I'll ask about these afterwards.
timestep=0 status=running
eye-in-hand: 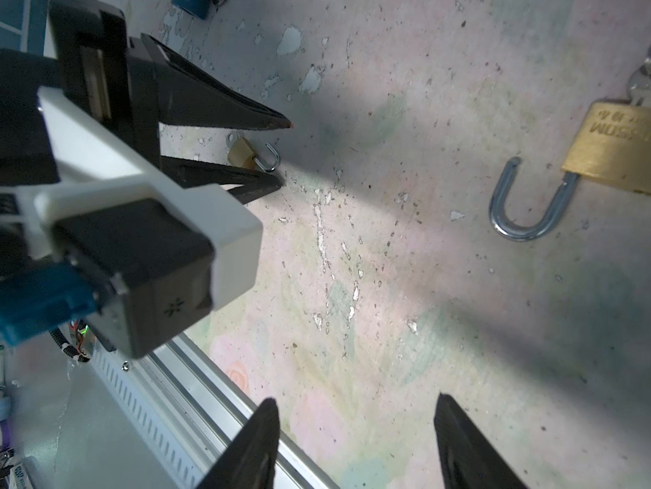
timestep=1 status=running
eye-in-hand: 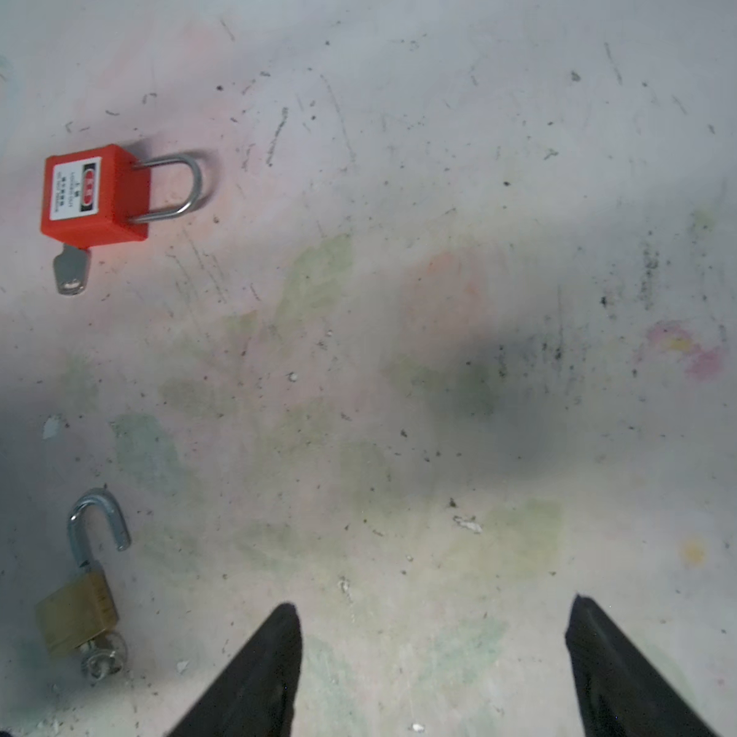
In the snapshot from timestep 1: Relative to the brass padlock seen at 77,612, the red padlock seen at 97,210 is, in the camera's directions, 0.4in right, 7.1in up and 0.1in forward.
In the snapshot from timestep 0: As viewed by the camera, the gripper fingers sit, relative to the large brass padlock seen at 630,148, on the left.
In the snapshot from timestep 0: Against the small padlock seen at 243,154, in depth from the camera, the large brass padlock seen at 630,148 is closer.
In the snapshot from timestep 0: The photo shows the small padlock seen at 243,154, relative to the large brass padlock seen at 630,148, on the left.
